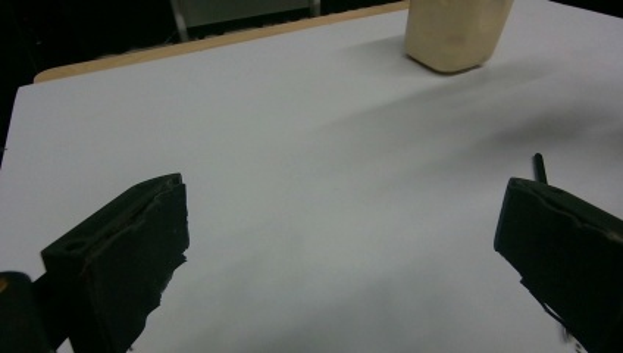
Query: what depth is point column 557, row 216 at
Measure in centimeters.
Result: 6.1cm
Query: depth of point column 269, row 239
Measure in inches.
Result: 7.8in
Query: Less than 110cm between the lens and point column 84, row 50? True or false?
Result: false
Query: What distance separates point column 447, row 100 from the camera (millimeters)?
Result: 317mm
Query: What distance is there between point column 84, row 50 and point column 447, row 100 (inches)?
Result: 69.0in
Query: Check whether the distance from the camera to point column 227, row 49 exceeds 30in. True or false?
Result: false
